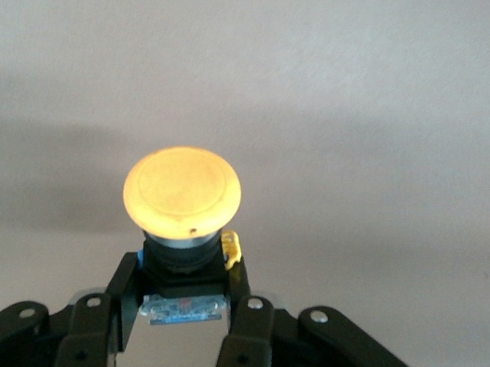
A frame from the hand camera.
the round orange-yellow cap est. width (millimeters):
39
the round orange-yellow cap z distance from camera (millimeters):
118
